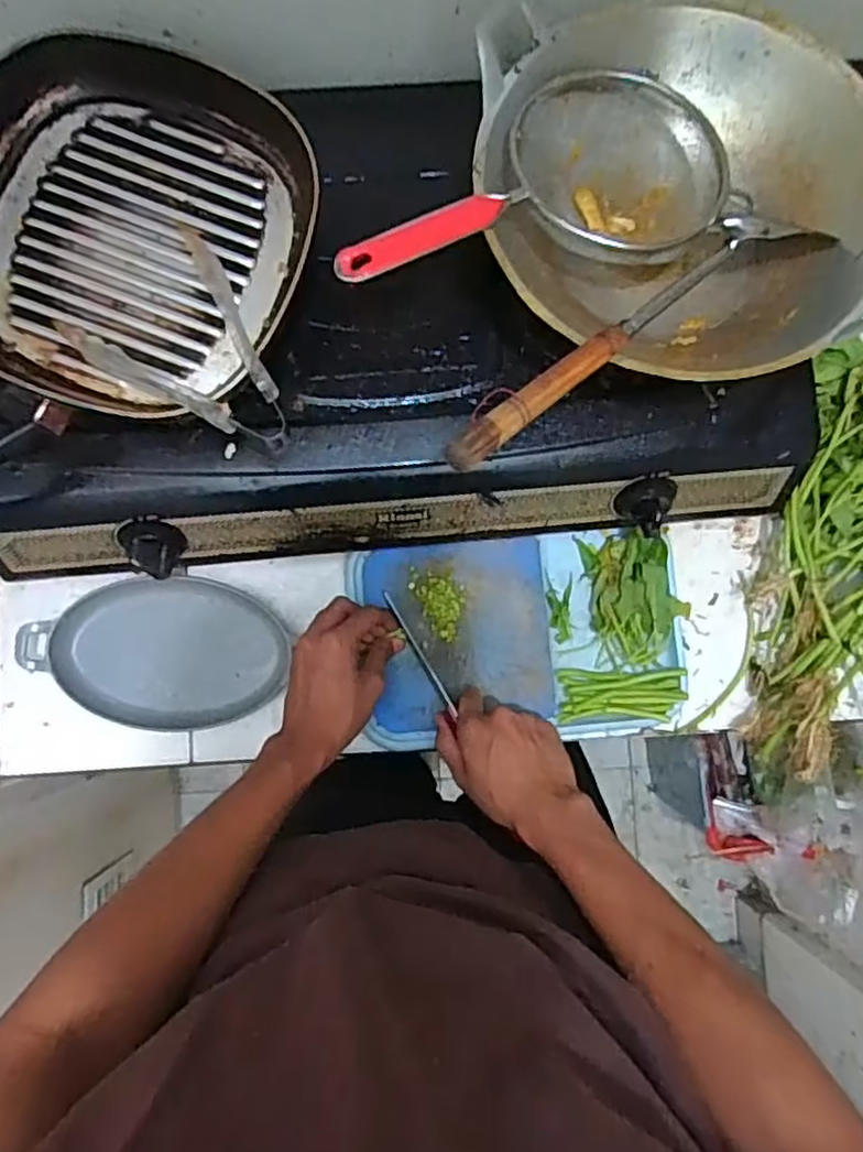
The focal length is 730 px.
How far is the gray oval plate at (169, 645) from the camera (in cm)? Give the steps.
Endpoints: (46, 653), (291, 653)
Physical size ≈ 22.6 cm
Size in pixels = 291 - 46 = 245 px
Depth = focal length · physical size / size in pixels = 730 · 22.6 / 245 = 67.3 cm
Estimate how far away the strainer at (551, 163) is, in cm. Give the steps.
Endpoints: (339, 249), (722, 223)
Physical size ≈ 27.3 cm
Size in pixels = √((722 - 339)² + (249 - 223)²) = 384 px
Depth = focal length · physical size / size in pixels = 730 · 27.3 / 384 = 51.9 cm
